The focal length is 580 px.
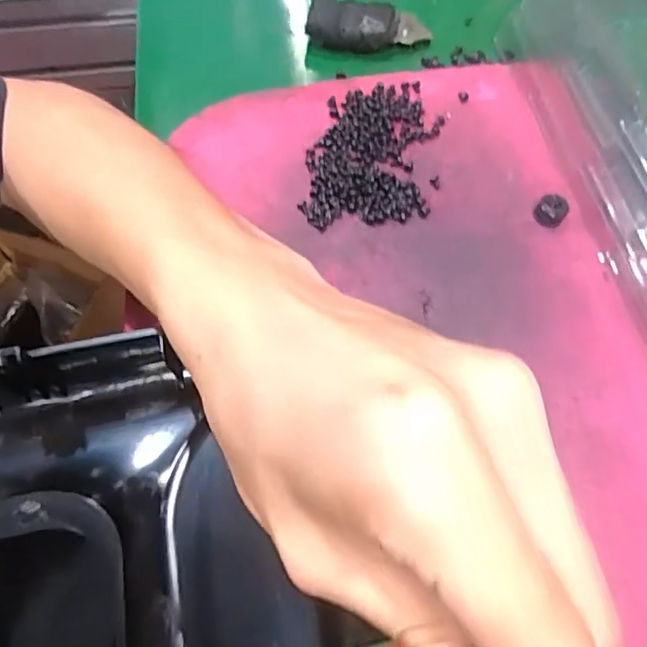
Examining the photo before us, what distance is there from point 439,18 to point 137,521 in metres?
0.319

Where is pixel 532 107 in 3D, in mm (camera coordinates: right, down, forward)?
(112, -116, 300)

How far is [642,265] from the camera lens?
0.849 ft

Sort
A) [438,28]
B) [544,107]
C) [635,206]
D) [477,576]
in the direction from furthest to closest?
1. [438,28]
2. [544,107]
3. [635,206]
4. [477,576]

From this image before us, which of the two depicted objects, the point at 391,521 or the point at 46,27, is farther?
the point at 46,27

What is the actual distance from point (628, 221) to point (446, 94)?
116mm

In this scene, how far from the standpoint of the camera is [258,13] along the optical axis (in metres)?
0.363

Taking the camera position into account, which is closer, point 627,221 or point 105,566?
point 627,221

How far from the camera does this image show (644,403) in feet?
0.809

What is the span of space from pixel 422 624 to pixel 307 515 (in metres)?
0.031

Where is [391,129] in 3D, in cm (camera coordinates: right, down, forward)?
(3.6, -10.3, 29.7)

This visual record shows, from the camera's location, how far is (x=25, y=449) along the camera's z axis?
0.229 m

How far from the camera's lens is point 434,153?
295 mm

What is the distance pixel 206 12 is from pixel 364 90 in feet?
0.460

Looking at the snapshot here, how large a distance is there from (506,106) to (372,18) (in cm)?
9.1

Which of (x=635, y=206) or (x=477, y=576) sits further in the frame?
(x=635, y=206)

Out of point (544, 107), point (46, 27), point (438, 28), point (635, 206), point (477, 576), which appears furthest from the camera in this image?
point (46, 27)

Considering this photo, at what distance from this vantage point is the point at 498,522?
0.098 metres

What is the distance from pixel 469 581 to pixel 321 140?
238 millimetres

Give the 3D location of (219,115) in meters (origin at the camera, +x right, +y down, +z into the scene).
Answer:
(-0.057, -0.115, 0.308)

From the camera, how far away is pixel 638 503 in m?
0.238

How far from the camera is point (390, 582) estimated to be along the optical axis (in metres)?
0.127

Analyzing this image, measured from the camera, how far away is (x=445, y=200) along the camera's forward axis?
287 mm
